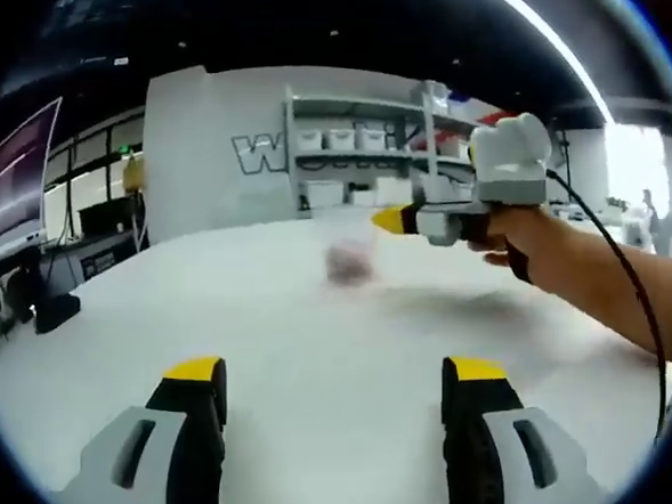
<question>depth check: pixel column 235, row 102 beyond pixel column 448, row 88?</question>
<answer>No.</answer>
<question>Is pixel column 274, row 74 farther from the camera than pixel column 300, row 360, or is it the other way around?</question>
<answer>Pixel column 274, row 74.</answer>
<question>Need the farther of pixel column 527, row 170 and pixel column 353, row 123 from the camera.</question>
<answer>Pixel column 353, row 123.</answer>
